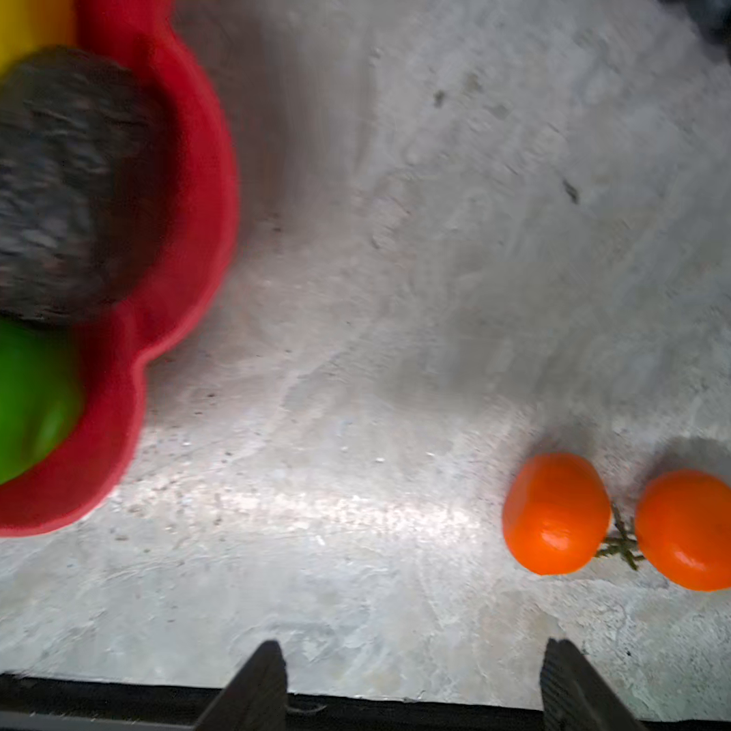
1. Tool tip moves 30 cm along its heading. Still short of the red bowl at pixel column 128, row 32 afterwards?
No
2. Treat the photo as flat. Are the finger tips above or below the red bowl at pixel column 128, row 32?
Below
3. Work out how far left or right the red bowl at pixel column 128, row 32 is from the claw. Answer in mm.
Left by 91 mm
